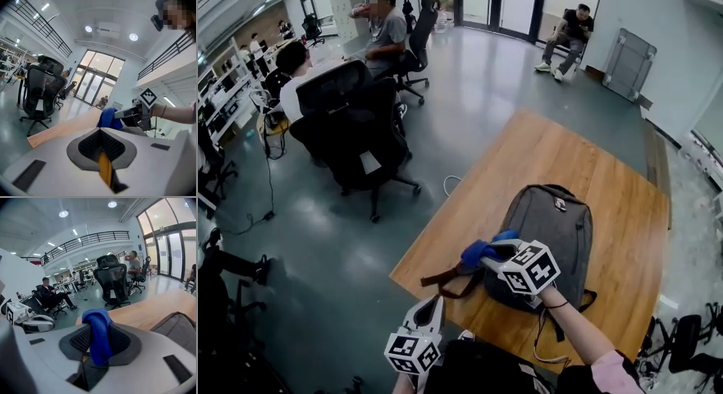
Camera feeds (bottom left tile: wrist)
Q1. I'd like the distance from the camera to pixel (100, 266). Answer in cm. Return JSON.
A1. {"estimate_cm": 77.4}

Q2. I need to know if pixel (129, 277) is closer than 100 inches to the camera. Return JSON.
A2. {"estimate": true}

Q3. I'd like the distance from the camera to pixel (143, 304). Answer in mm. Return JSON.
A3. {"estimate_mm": 332}

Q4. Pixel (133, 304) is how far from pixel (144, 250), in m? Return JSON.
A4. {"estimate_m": 5.090}

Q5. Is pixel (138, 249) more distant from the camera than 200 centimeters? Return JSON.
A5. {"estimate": true}

